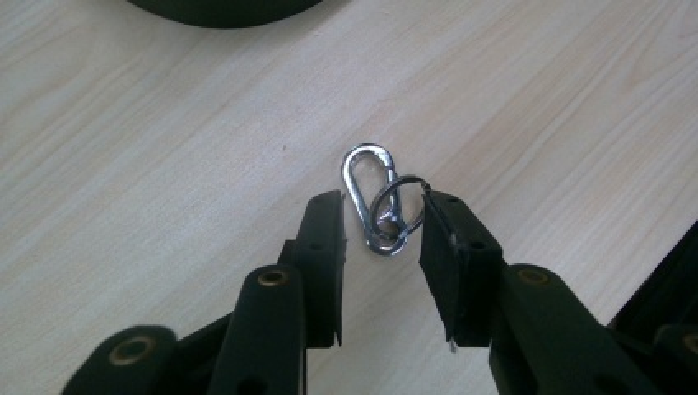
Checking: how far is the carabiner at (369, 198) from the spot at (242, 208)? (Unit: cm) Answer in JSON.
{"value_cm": 5.4}

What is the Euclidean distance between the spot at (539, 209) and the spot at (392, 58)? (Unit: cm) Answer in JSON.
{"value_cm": 9.8}

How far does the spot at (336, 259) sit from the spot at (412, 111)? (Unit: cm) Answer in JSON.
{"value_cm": 10.4}

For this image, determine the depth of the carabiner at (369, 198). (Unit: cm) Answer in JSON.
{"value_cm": 15.7}

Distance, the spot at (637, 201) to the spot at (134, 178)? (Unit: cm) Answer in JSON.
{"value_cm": 23.2}

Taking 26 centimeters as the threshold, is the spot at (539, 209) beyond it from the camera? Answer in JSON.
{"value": false}

